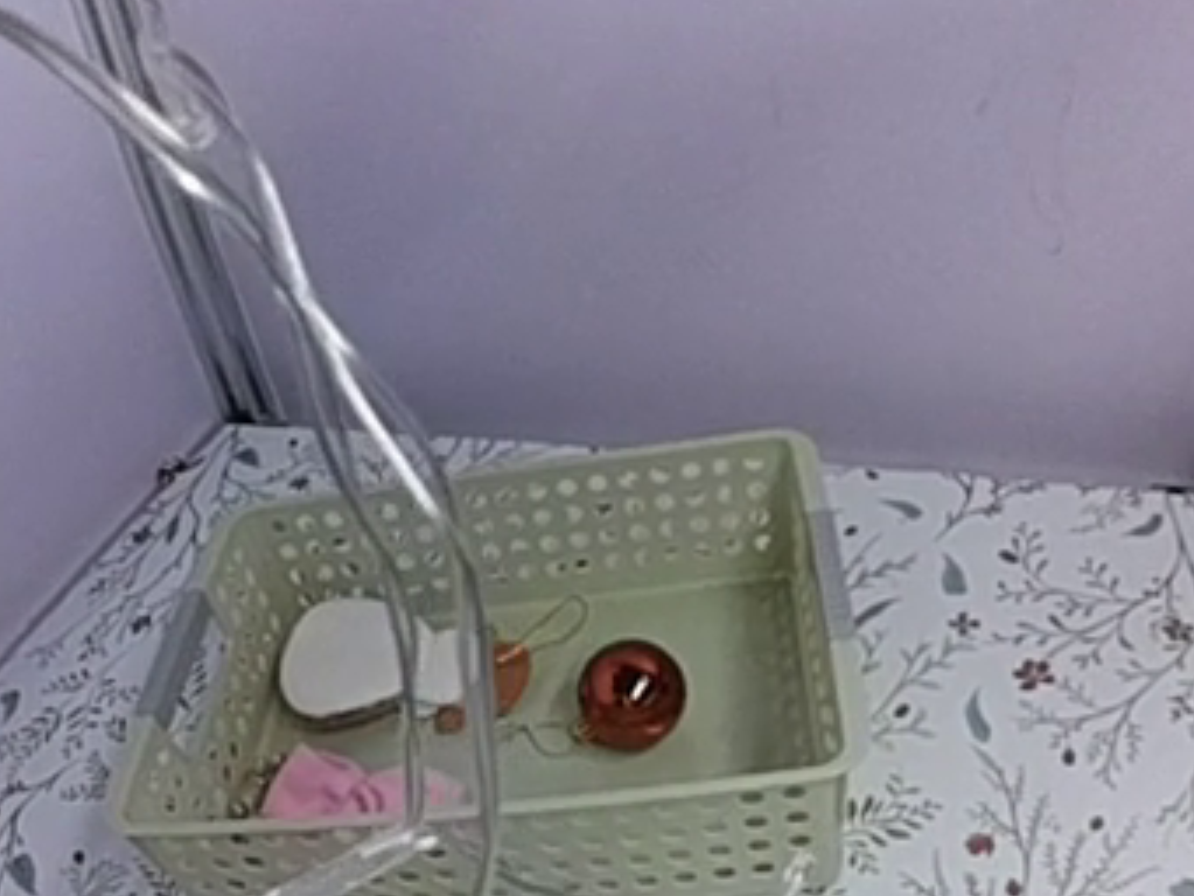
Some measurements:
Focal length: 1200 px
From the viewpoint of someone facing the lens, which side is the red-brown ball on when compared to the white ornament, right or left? Left
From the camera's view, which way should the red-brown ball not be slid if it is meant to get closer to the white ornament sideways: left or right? Right
